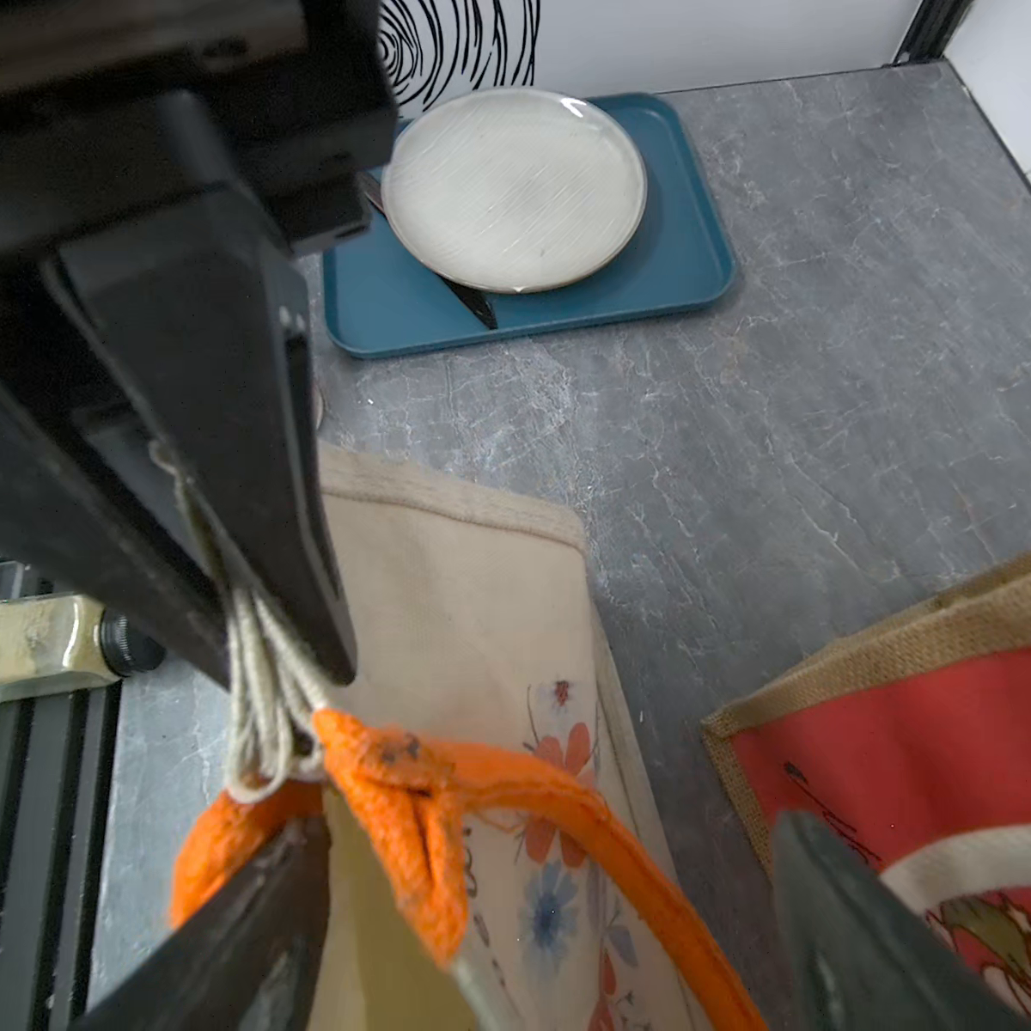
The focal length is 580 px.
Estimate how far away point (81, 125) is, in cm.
5.9
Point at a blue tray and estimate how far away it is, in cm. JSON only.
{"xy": [393, 309], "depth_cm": 42.9}
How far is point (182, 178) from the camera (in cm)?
6.3
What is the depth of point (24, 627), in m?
0.30
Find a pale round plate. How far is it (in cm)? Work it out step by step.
Position in the image: (513, 177)
Endpoints: (382, 190), (646, 190)
Apparent size = 646 − 382 = 264 px
Actual size ≈ 20.4 cm
Distance = focal length × actual size / apparent size = 580 × 20.4 / 264 = 44.8 cm
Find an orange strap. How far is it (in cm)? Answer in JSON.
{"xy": [410, 782], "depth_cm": 8.6}
